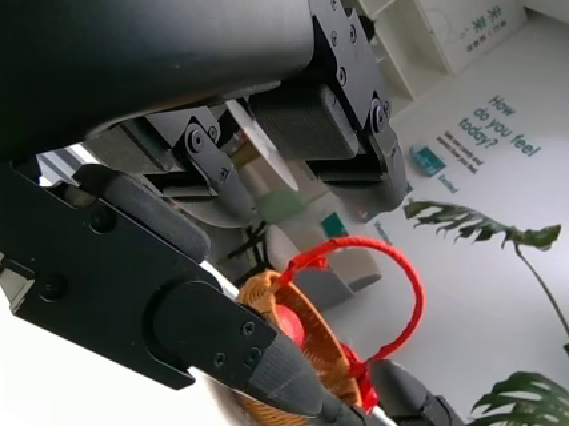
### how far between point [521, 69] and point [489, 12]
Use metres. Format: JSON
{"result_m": 0.542}

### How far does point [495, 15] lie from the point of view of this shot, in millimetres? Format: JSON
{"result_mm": 3848}

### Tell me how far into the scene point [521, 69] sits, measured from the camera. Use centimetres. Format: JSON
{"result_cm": 363.3}

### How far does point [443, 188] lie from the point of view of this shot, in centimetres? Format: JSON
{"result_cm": 347.4}

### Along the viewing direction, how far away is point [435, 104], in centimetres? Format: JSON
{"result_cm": 396.7}

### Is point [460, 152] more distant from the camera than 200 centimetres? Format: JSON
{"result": true}

